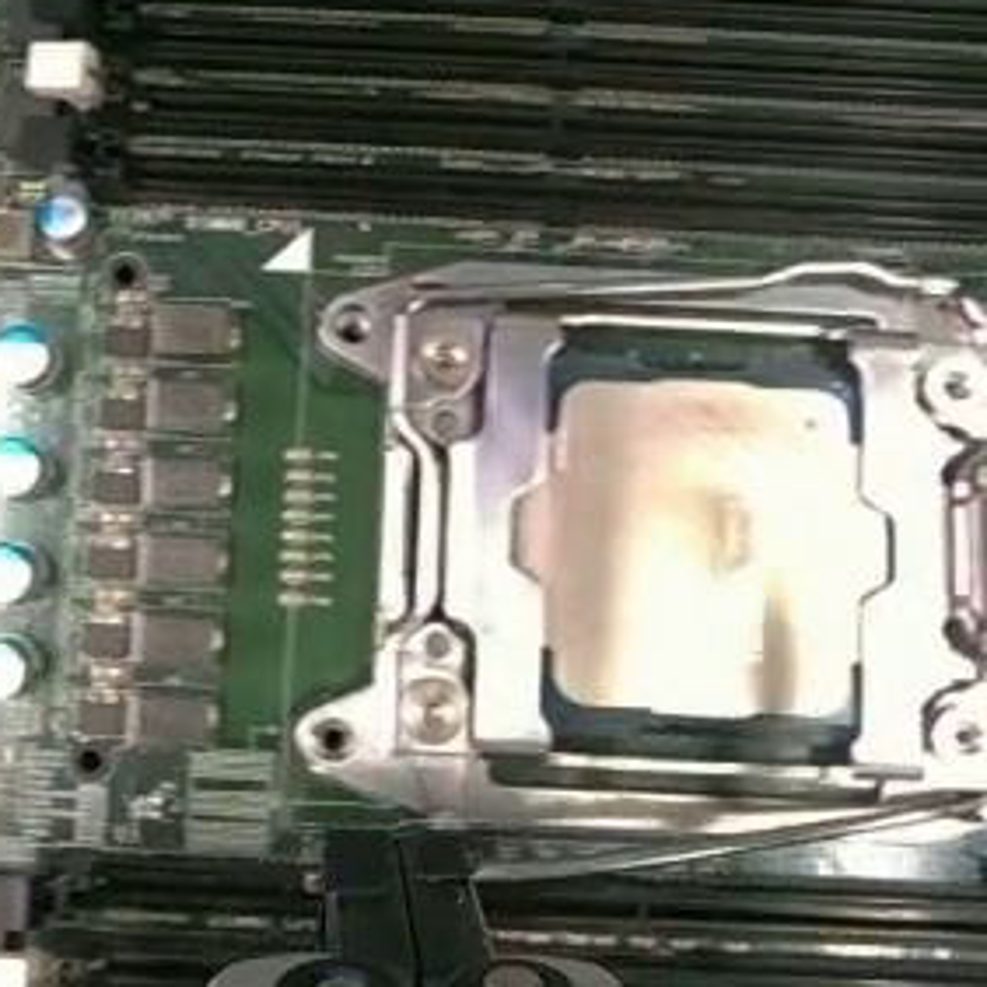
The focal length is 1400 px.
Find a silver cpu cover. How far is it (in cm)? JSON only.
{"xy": [691, 509], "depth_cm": 18.2}
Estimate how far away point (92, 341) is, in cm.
19.3
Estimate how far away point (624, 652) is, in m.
0.179
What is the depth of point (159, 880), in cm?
17.8
